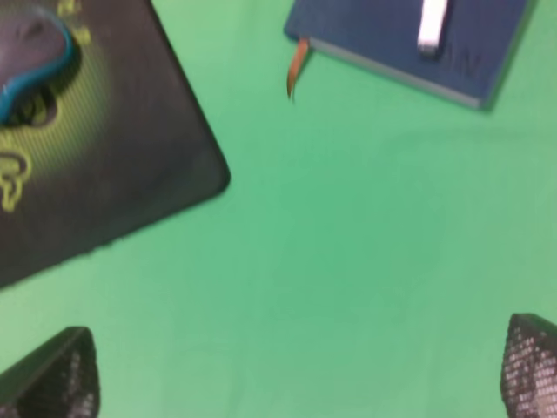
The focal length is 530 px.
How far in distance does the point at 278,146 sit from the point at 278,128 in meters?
0.01

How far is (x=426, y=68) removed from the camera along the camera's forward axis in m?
0.39

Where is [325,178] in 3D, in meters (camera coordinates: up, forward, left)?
(0.024, 0.407, -0.034)

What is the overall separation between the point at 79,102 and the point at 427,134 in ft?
0.89

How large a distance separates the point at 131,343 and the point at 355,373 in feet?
0.56

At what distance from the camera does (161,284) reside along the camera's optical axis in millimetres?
407

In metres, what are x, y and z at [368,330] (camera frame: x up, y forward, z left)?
(-0.090, 0.394, -0.065)

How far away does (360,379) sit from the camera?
39.1 cm

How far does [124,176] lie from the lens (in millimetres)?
414

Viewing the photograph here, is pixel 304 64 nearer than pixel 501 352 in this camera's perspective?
No

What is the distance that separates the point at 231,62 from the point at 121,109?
0.09 meters

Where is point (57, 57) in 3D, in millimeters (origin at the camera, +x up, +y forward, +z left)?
(117, 409, 170)

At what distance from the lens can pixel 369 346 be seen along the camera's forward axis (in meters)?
0.39

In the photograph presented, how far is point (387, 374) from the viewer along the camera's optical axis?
0.39 meters

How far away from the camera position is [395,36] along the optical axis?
396 millimetres

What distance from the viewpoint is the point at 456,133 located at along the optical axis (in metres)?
0.40

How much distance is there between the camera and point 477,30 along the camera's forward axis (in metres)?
0.39

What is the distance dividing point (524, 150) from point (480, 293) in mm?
111

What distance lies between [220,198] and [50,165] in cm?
13.6
